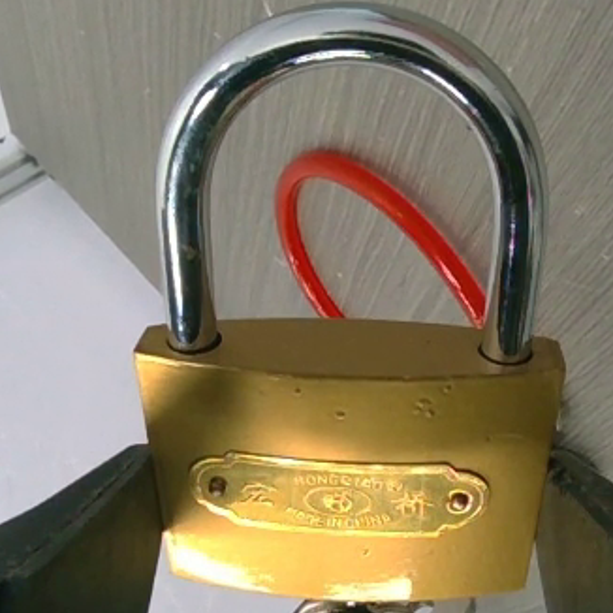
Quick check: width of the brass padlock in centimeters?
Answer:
6 cm.
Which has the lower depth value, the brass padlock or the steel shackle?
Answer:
The steel shackle.
